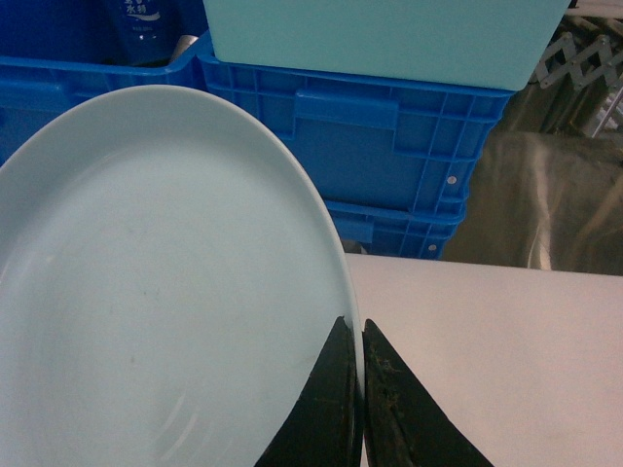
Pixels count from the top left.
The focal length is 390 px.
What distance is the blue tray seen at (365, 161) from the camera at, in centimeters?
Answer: 43.6
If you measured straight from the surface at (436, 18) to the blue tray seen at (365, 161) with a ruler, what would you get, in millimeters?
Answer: 154
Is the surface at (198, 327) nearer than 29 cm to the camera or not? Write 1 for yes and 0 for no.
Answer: 1
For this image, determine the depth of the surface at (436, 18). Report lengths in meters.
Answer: 0.325
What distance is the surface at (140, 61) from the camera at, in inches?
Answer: 27.1
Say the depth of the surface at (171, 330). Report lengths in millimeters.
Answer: 129
